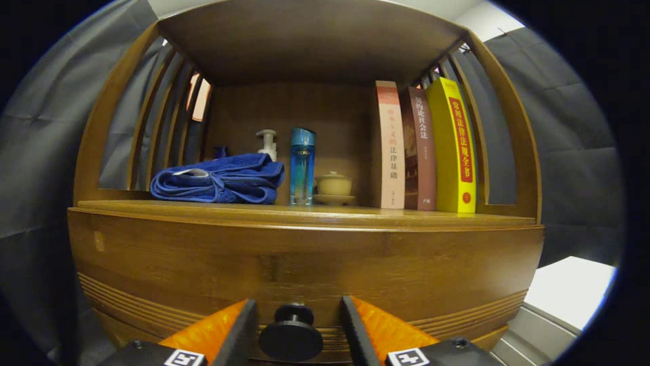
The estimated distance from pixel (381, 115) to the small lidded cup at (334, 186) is 7.8 inches.
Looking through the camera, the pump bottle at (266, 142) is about 20.1 inches away.
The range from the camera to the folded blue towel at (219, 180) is 10.8 inches.
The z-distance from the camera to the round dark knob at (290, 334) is 4.2 inches.
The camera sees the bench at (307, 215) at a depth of 6.6 inches.
